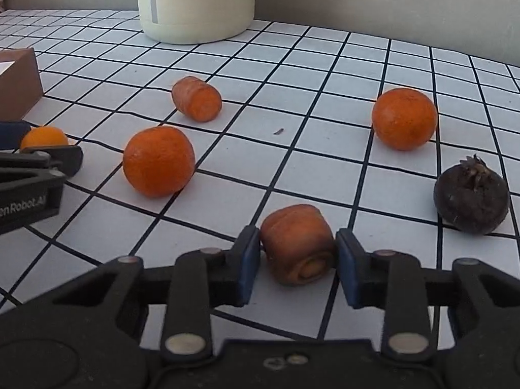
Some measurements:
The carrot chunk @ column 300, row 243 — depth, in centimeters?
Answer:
13.4 cm
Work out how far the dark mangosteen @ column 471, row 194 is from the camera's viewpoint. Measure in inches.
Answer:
7.1 in
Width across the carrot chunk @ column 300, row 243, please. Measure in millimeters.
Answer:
26 mm
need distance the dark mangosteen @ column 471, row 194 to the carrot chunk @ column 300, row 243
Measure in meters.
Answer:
0.101 m
